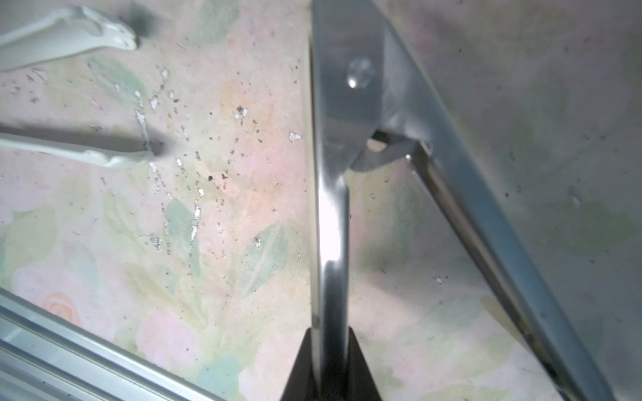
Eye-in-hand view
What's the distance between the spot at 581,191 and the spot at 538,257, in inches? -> I'd say 1.5in.
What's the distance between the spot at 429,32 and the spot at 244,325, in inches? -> I'd say 7.5in.
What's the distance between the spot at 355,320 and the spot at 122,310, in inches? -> I'd say 6.4in.
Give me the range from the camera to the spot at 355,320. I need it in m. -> Approximately 0.145m.
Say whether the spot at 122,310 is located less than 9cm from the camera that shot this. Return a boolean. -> false
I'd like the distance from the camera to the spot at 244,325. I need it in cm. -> The camera is 15.3cm from the spot at 244,325.
